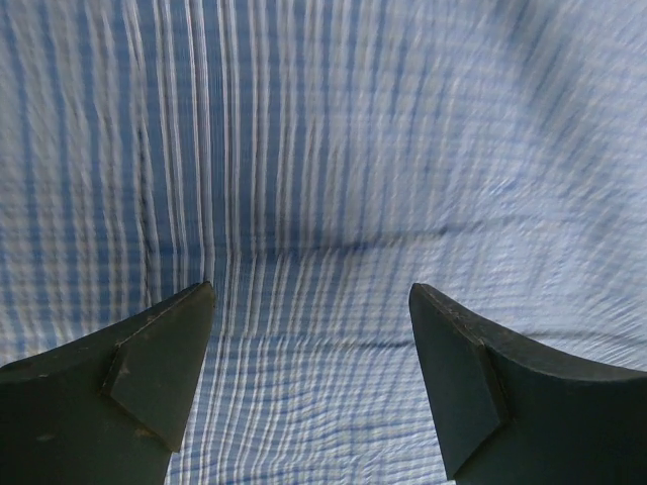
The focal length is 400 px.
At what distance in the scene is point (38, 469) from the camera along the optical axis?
0.212 ft

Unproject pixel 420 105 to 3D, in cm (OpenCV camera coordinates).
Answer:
(3.4, -5.1, 14.1)

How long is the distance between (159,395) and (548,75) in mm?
173

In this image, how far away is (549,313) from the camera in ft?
0.72

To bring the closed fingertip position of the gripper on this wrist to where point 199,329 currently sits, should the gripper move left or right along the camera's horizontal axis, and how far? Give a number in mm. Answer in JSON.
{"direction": "left", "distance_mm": 38}

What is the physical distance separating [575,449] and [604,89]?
0.16 m

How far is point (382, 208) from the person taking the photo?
153 millimetres

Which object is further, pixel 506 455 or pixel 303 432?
pixel 303 432

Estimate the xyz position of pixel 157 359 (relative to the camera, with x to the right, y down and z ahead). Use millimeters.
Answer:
(-44, 29, 103)

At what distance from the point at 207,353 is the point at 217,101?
0.327 ft

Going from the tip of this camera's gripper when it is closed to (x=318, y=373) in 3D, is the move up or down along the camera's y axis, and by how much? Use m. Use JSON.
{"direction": "down", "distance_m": 0.042}

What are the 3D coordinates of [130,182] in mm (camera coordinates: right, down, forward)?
(-63, -21, 127)

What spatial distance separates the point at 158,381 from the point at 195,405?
8.0 centimetres

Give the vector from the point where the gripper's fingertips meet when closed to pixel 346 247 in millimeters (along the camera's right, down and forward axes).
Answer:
(14, -17, 9)

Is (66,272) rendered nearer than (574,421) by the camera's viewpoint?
No

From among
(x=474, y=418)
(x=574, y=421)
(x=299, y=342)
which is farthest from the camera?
(x=299, y=342)

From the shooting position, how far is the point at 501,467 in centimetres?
7.8

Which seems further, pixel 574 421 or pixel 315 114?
pixel 315 114

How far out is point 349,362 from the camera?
0.610ft

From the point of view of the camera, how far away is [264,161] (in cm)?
13.5

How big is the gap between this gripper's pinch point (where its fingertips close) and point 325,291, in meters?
0.01

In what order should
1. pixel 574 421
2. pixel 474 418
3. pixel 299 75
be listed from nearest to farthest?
pixel 574 421 < pixel 474 418 < pixel 299 75

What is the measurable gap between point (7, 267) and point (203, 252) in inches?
2.39

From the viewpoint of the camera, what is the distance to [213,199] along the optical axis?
0.14 metres

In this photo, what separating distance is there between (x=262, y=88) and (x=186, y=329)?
7.9 cm

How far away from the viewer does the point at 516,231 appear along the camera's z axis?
182 mm

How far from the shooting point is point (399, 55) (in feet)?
0.43
